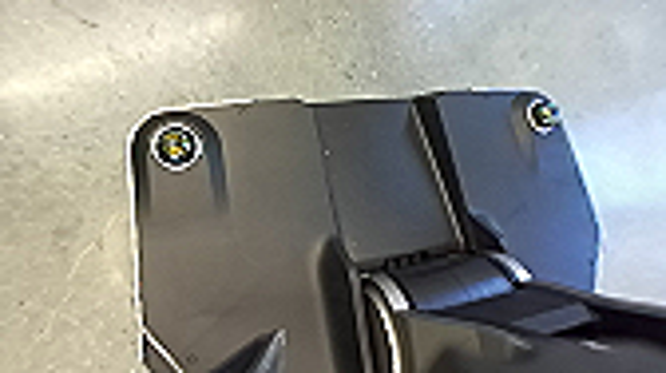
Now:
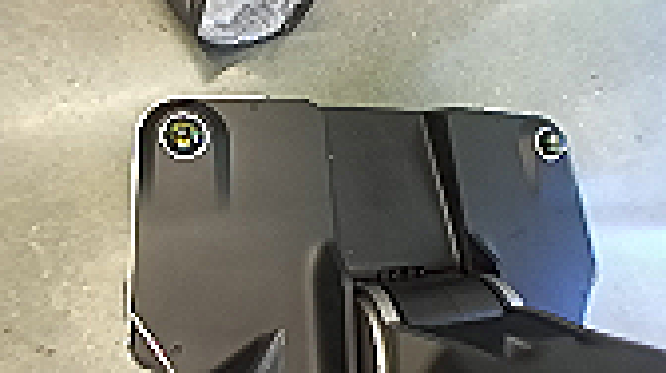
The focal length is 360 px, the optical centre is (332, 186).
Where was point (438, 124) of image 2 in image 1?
[428, 109]
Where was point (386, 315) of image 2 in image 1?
[394, 302]
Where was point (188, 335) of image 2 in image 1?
[201, 343]
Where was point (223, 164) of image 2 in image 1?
[218, 171]
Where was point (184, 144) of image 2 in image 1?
[176, 155]
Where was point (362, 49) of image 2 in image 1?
[347, 42]
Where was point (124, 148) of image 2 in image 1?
[120, 166]
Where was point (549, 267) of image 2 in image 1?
[553, 239]
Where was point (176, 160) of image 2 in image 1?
[171, 172]
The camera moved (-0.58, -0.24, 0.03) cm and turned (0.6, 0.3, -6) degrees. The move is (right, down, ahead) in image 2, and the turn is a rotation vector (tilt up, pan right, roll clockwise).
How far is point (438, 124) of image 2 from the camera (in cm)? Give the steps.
Match in image 1: (428, 109)
Lens distortion: small
With the camera's turn undone = (428, 109) rotated by (-0.6, -0.3, 6) degrees = (433, 123)
Shift in x = 433 - 438 = -5 px, too small to triangulate
Depth by eye: about 56.0 cm
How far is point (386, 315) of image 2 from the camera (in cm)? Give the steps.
Match in image 1: (394, 302)
Lens distortion: small
With the camera's turn undone = (394, 302) rotated by (-0.6, -0.3, 6) degrees = (380, 312)
Shift in x = 380 - 386 = -6 px, too small to triangulate
Depth by eye: about 35.4 cm
